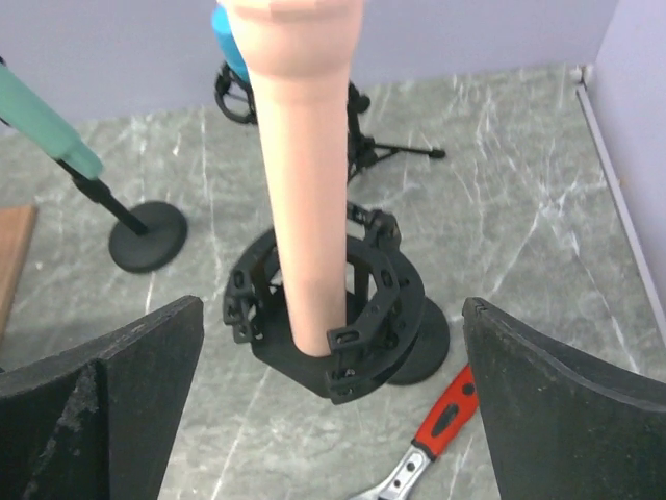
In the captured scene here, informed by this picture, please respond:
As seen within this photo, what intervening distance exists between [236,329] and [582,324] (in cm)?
40.9

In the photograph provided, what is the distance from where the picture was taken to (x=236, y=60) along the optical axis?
0.368m

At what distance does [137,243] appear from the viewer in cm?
61.8

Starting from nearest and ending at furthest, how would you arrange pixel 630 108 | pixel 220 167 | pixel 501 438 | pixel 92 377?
pixel 92 377 → pixel 501 438 → pixel 630 108 → pixel 220 167

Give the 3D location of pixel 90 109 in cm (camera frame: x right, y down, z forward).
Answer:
(-40.3, -23.3, 75.7)

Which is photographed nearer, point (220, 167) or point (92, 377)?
point (92, 377)

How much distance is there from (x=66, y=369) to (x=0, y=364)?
642 mm

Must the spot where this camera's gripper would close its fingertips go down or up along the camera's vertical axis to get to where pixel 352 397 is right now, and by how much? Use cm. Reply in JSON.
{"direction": "down", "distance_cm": 5.7}

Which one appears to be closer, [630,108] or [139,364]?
[139,364]

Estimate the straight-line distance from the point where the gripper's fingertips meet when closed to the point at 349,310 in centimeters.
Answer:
10.5

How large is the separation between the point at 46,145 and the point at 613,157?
26.59 inches

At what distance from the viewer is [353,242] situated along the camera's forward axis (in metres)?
0.250

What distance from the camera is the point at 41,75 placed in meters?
0.695

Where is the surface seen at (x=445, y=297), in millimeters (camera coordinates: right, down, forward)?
(134, 56, 530)

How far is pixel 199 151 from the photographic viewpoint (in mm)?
698

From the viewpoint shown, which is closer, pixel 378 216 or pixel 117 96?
pixel 378 216

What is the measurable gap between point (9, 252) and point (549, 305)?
72.9cm

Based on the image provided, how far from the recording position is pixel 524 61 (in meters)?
0.659

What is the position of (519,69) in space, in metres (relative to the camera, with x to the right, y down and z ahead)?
(0.281, -0.272, 0.666)

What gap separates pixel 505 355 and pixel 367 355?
0.367 ft

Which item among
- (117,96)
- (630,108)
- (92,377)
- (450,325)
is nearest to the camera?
(92,377)

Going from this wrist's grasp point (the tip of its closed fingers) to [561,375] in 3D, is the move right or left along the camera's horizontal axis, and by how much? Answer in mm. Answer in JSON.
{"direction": "right", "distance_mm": 42}

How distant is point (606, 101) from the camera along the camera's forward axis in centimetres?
62.0

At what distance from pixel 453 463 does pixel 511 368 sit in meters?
0.405

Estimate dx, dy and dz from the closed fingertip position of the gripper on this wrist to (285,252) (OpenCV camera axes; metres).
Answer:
(-0.021, -0.017, 0.063)

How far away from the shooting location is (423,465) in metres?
0.445

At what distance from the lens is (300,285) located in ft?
0.734
